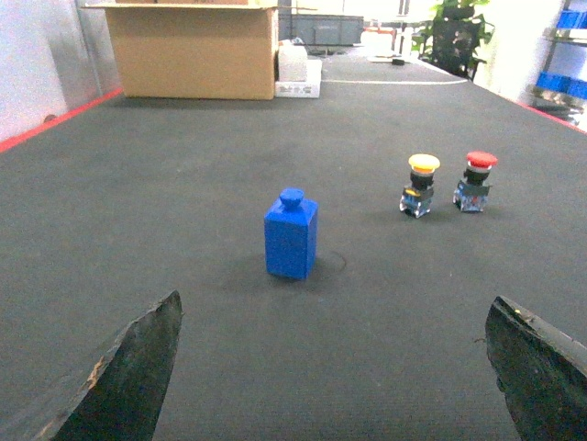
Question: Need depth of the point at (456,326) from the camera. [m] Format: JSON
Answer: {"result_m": 0.347}

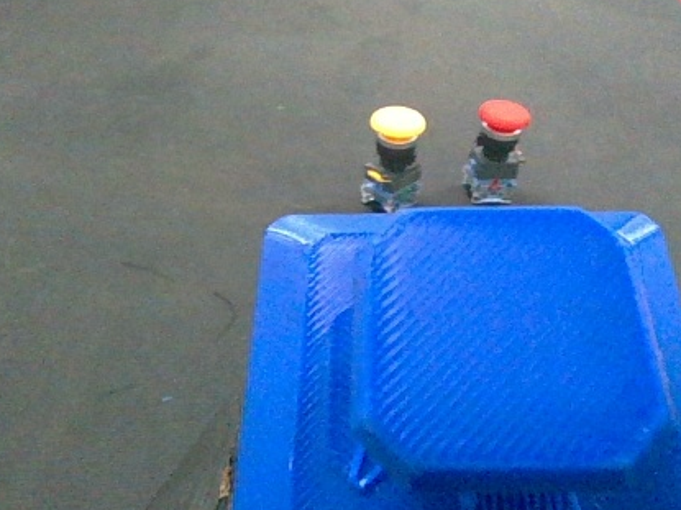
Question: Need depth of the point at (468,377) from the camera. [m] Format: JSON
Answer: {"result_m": 0.061}

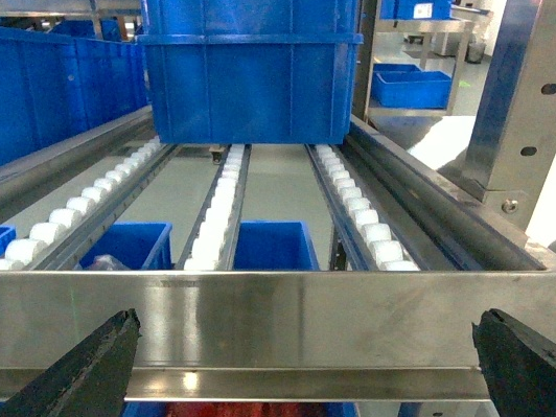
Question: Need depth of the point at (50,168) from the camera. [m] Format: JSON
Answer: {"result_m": 0.511}

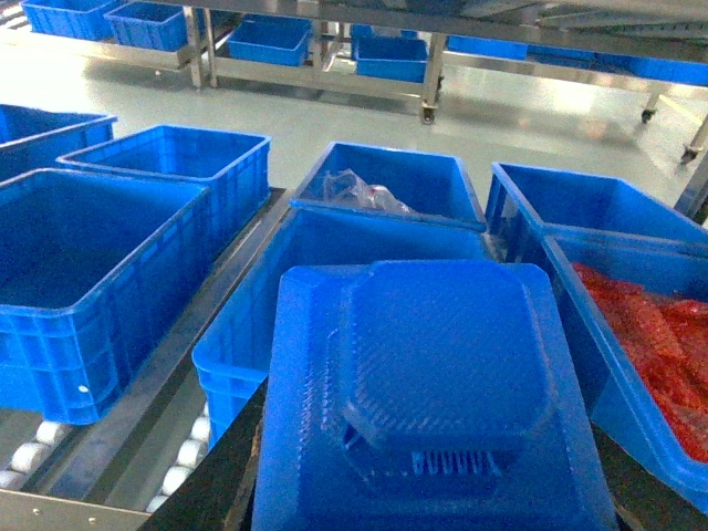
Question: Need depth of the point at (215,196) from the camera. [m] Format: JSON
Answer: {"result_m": 0.859}

